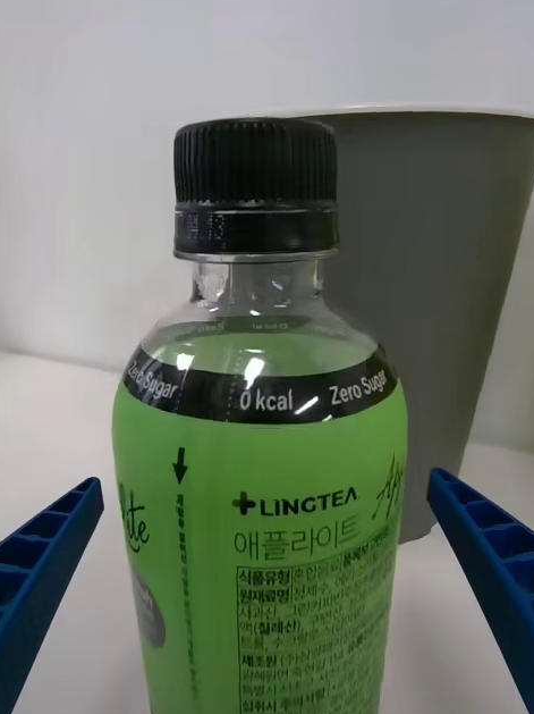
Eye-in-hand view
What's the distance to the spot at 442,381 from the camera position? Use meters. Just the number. 0.230
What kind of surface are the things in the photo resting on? A plain white surface
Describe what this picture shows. A clear bottle with a green label and a black cap stands between two blue gripper fingers, with a large grey container behind it against a white wall.
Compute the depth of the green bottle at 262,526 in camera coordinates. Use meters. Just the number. 0.073
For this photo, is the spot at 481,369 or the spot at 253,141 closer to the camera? spot at 253,141
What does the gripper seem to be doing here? It seems to be lining up to grasp the bottle between its blue fingers.
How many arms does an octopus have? An octopus has eight arms.
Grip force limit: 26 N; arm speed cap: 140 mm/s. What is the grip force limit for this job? The grip force limit is 26 N.
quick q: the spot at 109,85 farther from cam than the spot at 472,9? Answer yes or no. yes
